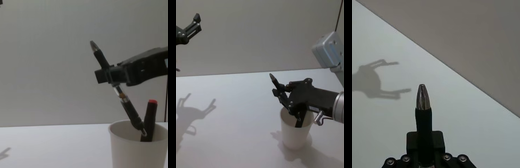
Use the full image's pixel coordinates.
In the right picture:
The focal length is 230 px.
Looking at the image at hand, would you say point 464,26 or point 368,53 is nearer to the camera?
point 464,26

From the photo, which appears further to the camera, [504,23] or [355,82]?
[355,82]

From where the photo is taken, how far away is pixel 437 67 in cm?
56.7

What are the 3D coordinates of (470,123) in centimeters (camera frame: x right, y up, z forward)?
(6.9, -7.9, 46.8)

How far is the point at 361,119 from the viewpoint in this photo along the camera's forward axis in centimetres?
42.0

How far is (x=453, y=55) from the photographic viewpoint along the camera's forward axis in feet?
1.818

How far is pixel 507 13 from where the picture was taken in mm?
419

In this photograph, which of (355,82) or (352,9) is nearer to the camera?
(355,82)

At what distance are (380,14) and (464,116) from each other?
1.429 feet

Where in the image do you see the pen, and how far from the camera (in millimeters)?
[423,112], 153 millimeters

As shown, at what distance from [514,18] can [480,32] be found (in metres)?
0.080

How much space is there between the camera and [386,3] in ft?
2.144

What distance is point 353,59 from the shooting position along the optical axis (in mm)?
542

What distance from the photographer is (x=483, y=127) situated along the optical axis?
0.467 meters

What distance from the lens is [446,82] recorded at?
53.6 cm

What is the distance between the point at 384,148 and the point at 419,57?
0.887 ft

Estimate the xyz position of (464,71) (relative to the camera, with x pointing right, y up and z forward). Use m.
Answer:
(0.068, 0.030, 0.552)

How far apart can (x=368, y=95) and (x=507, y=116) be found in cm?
29.7
